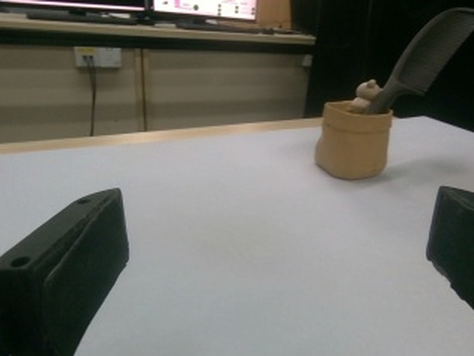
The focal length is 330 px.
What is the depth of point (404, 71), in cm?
35.9
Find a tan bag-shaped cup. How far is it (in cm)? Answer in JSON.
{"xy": [351, 149], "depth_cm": 35.7}
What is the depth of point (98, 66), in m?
1.291
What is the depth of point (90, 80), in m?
1.310
